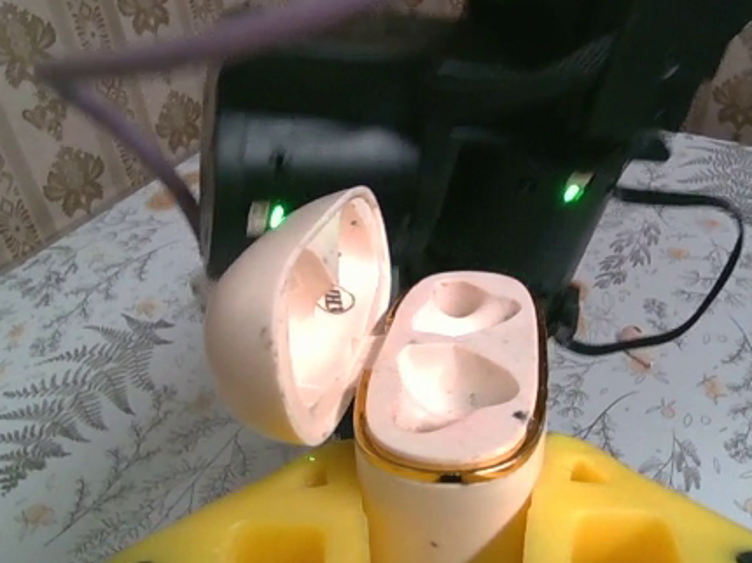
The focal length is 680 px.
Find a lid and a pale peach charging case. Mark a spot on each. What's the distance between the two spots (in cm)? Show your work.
Lid: at (296, 308), depth: about 8.3 cm
Pale peach charging case: at (445, 369), depth: about 8.3 cm
Offset across the image: about 2.0 cm
Depth offset = 8.3 - 8.3 = 0.0 cm
Distance = sqrt(offset across the image^2 + depth offset^2) = sqrt(2.0^2 + 0.0^2) = 2.0 cm
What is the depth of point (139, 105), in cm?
71.5
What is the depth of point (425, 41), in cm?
18.1
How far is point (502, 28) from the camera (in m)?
0.198
